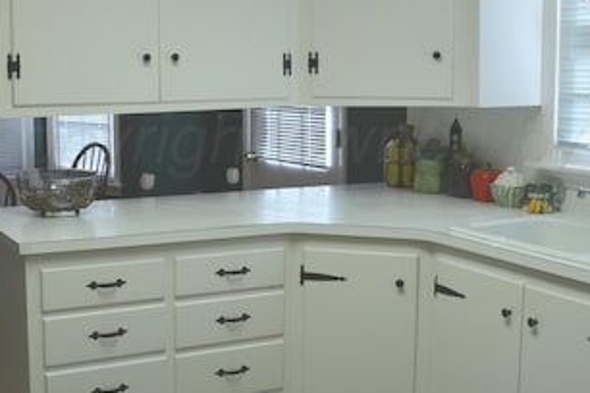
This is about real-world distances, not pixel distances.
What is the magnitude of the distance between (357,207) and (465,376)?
757mm

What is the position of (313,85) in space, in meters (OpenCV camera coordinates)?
(0.07, -0.42, 3.64)

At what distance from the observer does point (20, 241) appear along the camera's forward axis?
2.83 metres

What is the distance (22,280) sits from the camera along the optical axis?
2884mm

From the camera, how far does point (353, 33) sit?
3.55 meters

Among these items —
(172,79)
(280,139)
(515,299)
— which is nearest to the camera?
(515,299)

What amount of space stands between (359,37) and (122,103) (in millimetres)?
905

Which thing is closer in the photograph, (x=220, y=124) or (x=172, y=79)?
(x=172, y=79)

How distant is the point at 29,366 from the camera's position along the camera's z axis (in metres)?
2.90

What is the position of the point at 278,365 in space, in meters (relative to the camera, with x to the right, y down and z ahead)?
(-0.06, 0.57, 3.28)

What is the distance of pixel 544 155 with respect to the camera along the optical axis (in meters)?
3.57

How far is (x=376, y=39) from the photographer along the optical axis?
11.6ft

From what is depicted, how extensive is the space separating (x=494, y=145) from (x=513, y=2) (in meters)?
0.58

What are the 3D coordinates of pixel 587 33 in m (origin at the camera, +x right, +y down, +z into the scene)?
(1.02, -0.57, 3.39)

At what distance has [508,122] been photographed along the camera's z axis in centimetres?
369

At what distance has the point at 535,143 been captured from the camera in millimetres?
3592

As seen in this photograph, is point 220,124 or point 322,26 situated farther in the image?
point 220,124

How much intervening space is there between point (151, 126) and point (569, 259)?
326 cm

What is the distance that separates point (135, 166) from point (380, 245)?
262 centimetres

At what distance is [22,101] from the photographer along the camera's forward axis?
3162mm

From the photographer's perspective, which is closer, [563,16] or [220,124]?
[563,16]

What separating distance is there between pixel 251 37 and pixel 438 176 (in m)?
0.93

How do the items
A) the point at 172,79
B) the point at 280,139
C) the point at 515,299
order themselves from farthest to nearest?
the point at 280,139 → the point at 172,79 → the point at 515,299
